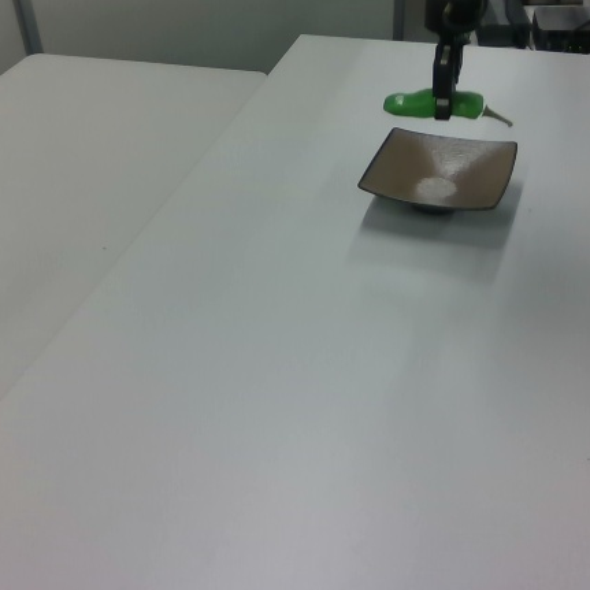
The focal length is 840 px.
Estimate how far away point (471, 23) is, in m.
1.131
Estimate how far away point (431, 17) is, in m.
1.138
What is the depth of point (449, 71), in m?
1.134
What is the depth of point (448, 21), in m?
1.125
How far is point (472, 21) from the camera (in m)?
1.130
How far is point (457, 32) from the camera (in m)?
1.131
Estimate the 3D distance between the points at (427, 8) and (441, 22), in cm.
2.9
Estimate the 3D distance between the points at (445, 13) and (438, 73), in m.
0.079
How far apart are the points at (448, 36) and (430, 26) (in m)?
0.029
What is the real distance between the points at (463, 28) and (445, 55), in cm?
4.2
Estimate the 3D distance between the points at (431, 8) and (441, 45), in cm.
5.1
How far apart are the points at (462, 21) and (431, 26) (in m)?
0.041
